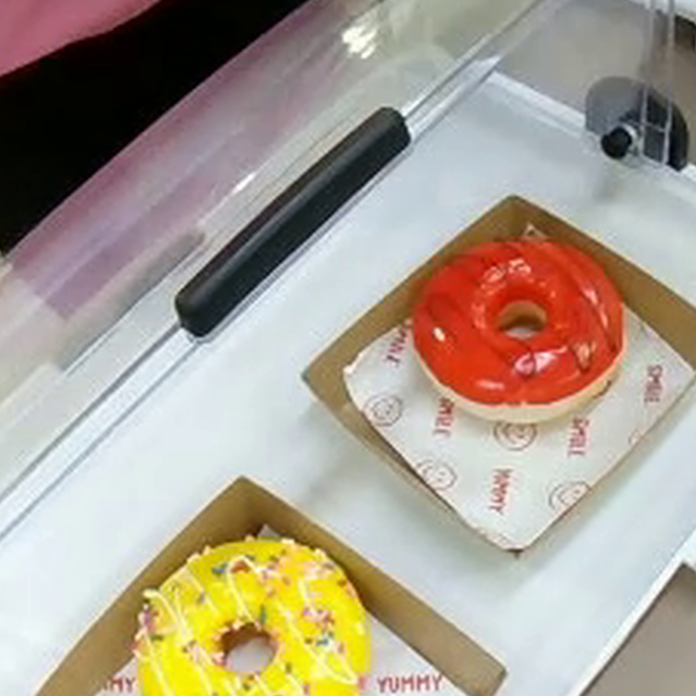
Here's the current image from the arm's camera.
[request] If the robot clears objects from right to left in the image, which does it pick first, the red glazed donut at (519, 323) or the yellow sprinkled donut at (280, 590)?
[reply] The red glazed donut
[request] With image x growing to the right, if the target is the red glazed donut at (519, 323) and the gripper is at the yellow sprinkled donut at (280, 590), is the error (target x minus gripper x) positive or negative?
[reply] Positive
